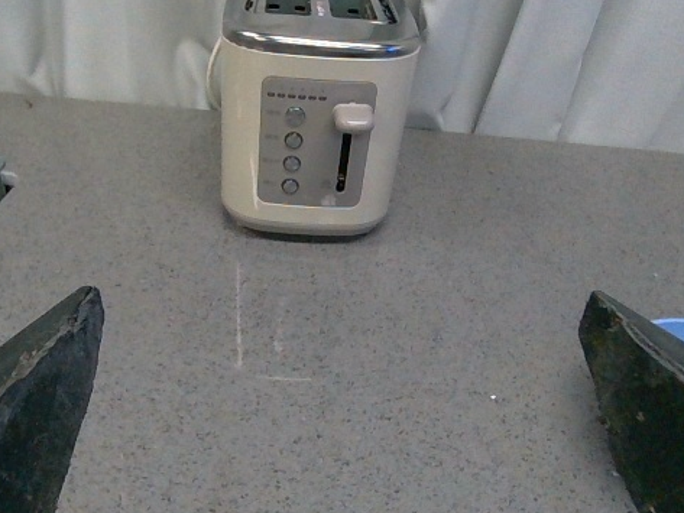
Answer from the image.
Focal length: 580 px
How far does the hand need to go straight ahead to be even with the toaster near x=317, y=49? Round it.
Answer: 0.33 metres
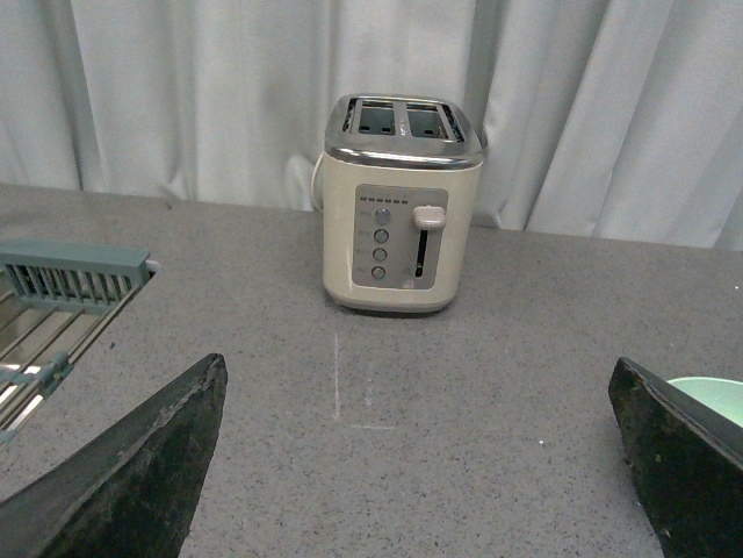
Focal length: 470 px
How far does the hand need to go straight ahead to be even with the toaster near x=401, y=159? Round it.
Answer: 0.33 metres
